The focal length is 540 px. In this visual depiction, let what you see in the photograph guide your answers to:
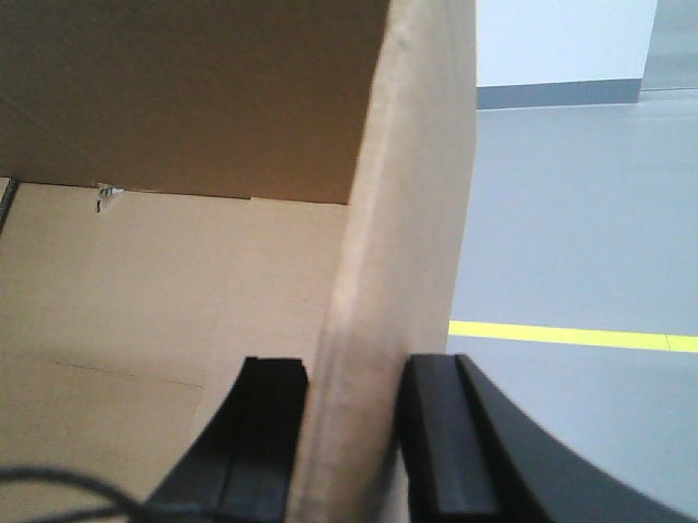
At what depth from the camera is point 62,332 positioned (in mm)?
371

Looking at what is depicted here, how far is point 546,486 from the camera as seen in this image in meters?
0.064

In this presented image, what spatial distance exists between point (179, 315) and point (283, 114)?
16.5 cm

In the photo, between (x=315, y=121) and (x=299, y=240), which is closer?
(x=315, y=121)

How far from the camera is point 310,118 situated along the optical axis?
0.845 feet

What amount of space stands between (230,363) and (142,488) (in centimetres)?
8.6

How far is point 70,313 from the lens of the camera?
1.228ft

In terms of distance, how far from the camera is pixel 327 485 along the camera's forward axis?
0.247 ft

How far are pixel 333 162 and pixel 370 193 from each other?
21.5 centimetres

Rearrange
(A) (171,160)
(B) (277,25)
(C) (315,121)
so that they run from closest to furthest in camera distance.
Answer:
(B) (277,25), (C) (315,121), (A) (171,160)

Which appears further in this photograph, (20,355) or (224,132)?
(20,355)

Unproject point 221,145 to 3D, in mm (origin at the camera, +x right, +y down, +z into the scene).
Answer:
(-71, -55, 307)

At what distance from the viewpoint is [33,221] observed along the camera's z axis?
1.335 feet

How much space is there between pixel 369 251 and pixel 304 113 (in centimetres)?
17.9

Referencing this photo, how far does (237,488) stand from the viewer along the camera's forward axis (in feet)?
0.247

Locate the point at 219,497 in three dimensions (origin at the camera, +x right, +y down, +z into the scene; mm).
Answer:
(-17, 34, 73)

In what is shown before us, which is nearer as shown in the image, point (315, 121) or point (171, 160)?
point (315, 121)

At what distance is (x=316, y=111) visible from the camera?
0.819 ft

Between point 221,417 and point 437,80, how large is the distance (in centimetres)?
8.2

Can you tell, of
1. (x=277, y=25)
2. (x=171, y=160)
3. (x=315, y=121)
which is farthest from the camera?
(x=171, y=160)

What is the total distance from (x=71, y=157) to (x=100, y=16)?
0.180 m

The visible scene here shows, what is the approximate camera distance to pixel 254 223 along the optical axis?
0.362 meters

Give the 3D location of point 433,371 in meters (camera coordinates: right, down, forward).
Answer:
(0.015, 0.023, 0.096)
